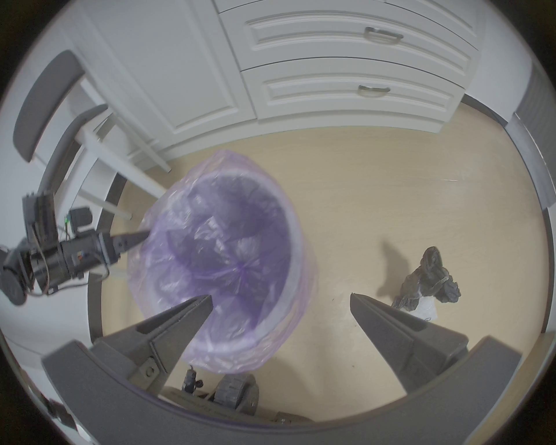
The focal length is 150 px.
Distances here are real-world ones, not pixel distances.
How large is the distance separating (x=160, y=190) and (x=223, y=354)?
0.389 m

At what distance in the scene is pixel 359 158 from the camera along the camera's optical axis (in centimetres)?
43.6

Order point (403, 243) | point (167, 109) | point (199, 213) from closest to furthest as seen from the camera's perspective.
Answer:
point (199, 213)
point (403, 243)
point (167, 109)

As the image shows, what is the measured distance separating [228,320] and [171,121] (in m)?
0.676

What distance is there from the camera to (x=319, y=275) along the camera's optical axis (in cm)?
35.3

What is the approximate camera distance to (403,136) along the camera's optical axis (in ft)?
1.418

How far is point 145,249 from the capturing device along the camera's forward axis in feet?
0.606

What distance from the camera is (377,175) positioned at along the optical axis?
0.403 meters

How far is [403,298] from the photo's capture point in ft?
0.770

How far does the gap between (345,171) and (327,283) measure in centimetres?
33.4

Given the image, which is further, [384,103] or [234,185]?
[384,103]

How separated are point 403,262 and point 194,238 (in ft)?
1.570

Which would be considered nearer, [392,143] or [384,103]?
[384,103]

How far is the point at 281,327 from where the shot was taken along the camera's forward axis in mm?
130

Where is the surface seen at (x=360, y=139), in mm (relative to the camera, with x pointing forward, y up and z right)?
(461, 303, 298)

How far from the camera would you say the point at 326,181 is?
0.431m

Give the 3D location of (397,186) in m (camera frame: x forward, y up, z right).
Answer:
(0.379, 0.113, 0.365)

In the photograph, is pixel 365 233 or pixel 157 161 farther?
pixel 157 161

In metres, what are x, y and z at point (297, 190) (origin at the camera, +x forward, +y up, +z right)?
(0.442, 0.096, 0.059)

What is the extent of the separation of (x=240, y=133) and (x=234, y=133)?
0.028 metres

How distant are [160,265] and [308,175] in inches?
17.17

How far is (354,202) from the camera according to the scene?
1.290 ft

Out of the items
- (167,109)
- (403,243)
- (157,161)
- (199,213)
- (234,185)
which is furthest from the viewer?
(157,161)
